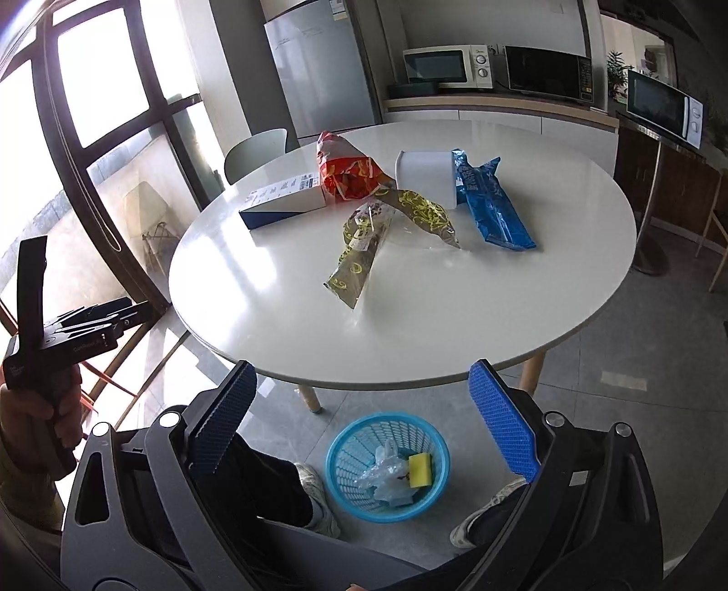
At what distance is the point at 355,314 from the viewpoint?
0.201 meters

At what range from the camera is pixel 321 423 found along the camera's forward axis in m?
0.860

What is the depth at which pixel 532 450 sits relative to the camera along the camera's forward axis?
6.1 cm

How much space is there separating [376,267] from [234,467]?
0.420m

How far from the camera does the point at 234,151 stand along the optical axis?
3.762 ft

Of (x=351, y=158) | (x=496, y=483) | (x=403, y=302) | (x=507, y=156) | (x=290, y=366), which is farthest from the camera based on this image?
(x=496, y=483)

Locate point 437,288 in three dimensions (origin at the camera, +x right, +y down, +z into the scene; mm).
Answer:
(56, 1, 203)

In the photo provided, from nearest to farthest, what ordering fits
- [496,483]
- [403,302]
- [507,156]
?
[403,302], [507,156], [496,483]

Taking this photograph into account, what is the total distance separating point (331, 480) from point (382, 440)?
0.212m

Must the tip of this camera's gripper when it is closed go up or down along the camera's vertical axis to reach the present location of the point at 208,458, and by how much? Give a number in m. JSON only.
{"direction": "down", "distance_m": 0.018}

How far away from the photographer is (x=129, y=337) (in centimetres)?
130.8

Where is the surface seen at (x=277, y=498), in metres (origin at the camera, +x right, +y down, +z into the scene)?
(-0.179, 0.449, 0.450)

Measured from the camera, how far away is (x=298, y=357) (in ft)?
0.599

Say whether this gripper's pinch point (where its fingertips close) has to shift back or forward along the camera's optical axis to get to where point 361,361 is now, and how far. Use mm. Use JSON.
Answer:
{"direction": "forward", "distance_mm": 42}

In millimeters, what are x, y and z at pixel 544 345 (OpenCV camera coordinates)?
(115, 37, 147)

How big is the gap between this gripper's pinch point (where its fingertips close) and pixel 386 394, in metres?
0.838

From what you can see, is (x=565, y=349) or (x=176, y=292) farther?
(x=565, y=349)

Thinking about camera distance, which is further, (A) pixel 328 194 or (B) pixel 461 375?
(A) pixel 328 194

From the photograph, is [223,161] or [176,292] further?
[223,161]

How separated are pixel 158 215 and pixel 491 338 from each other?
76.12 inches

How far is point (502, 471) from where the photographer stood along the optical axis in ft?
1.981

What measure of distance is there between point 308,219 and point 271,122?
4.714 feet

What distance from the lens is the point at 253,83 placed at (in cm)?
118.0

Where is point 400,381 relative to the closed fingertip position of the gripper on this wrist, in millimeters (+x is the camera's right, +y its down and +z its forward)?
(21, 18, 26)

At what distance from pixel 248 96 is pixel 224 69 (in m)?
0.241

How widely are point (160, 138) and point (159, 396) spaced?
1.507 m

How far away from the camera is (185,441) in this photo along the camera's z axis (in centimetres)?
6.2
